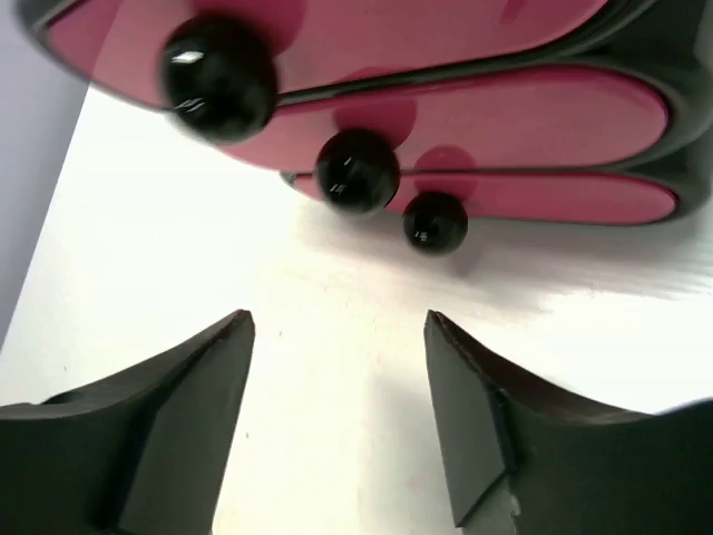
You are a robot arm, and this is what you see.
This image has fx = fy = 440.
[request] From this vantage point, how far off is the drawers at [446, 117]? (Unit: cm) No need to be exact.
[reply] Looks like 13 cm.
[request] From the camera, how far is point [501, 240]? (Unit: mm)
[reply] Approximately 217 mm.
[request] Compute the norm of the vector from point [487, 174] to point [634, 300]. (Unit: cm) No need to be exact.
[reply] Roughly 8 cm in a straight line.
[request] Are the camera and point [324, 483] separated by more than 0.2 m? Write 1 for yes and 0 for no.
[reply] 1
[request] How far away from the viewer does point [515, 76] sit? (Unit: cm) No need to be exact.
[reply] About 10 cm from the camera.
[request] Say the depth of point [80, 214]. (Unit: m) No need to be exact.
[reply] The depth is 0.58 m.
